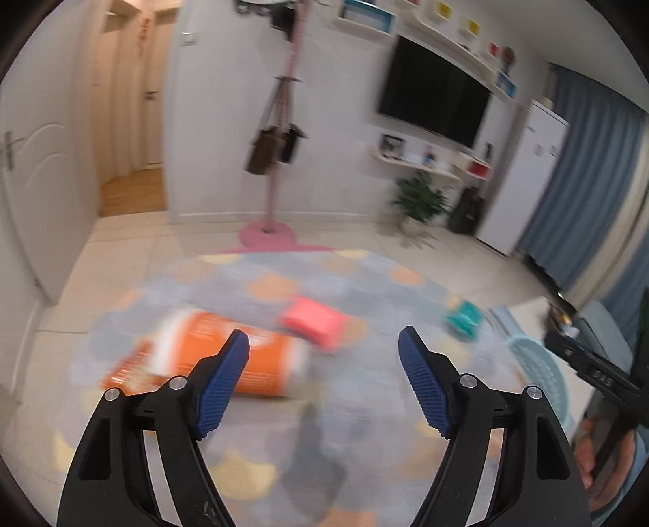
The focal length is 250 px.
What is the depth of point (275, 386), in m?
0.167
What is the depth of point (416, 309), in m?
0.305
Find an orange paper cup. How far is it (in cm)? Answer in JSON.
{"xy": [263, 359], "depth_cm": 16.6}
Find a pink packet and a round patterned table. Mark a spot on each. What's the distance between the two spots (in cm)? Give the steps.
Pink packet: pixel (314, 322), depth ≈ 23.9 cm
Round patterned table: pixel (325, 466), depth ≈ 15.4 cm
Difference across the image ≈ 10.7 cm
Depth difference = 23.9 - 15.4 = 8.5 cm
Total distance = sqrt(difference across the image^2 + depth difference^2) = sqrt(10.7^2 + 8.5^2) = 13.7 cm
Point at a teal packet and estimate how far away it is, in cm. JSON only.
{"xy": [463, 320], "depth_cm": 27.6}
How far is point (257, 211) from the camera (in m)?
1.640
